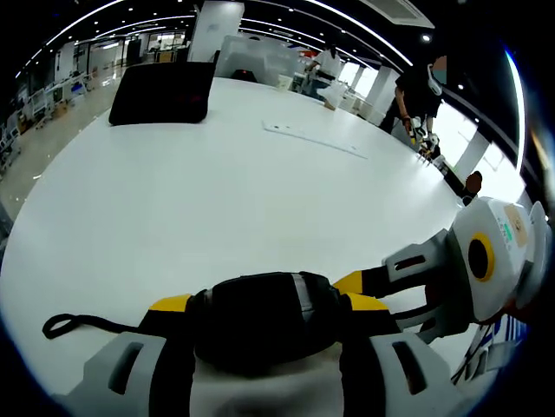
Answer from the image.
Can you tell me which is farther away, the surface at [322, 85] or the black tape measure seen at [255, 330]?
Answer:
surface at [322, 85]
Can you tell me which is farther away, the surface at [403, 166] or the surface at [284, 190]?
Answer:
surface at [403, 166]
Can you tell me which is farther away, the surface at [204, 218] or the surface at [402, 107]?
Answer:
surface at [402, 107]
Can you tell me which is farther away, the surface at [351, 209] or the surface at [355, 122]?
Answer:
surface at [355, 122]
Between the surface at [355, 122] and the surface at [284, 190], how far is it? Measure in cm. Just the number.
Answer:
79.8
